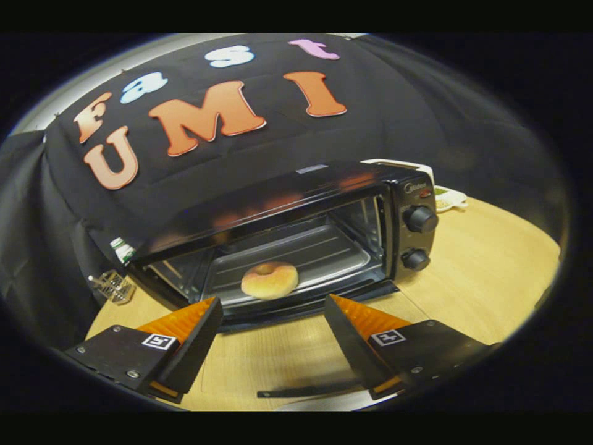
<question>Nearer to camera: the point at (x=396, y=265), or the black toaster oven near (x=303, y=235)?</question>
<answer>The point at (x=396, y=265) is closest.</answer>
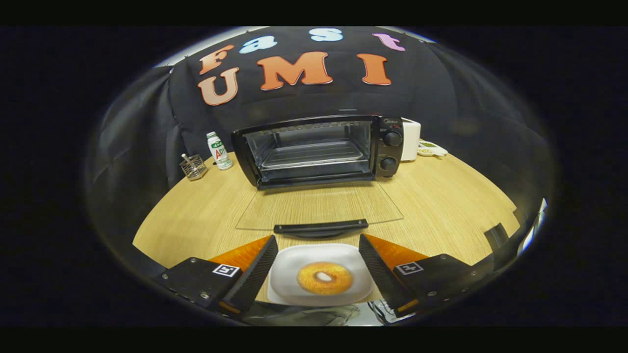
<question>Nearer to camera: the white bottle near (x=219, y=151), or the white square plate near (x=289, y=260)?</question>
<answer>The white square plate is closest.</answer>
